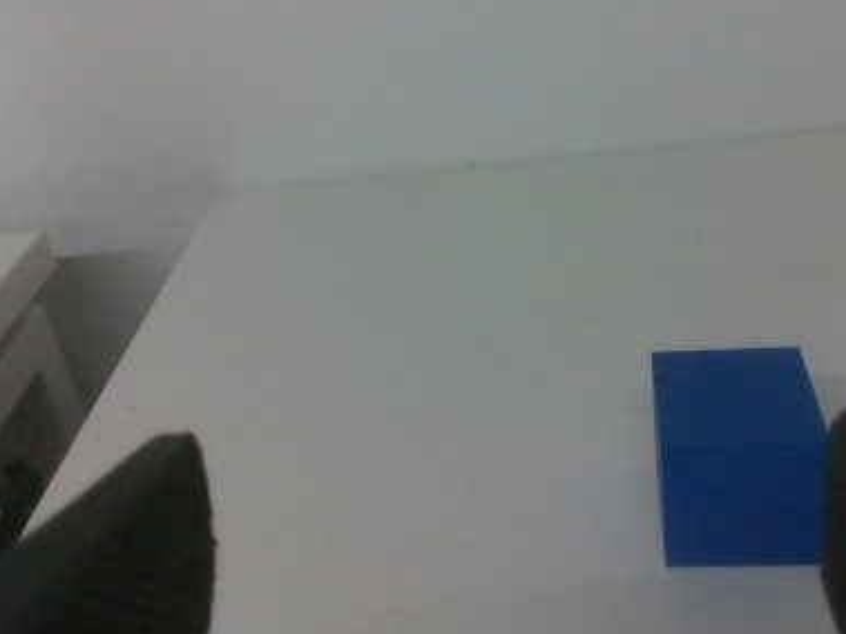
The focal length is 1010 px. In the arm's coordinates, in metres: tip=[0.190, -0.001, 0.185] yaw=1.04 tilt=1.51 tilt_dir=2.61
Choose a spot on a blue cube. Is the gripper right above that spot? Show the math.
Blue cube: pixel (739, 454)
Where the gripper would land: below the picture
Gap right in the picture ≈ 0.057 m
Gap up in the picture ≈ 0.152 m
Picture right, in the arm's axes = (cos(yaw), sin(yaw)) = (cos(1.04), sin(1.04)) = (0.506, 0.862)
Picture up, in the arm's axes = (-sin(yaw), cos(yaw)) = (-0.862, 0.506)
Move = gap right * picture right + gap up * picture up = 0.057 * (0.506, 0.862) + 0.152 * (-0.862, 0.506) = (-0.102, 0.126) m
Target = tip + move = (0.190, -0.001) + (-0.102, 0.126) = (0.088, 0.125) m
Length of the move = sqrt((-0.102)^2 + 0.126^2) = 0.162 m
Lined up (within 0.02 m)? 0.162 >= 0.02, so no
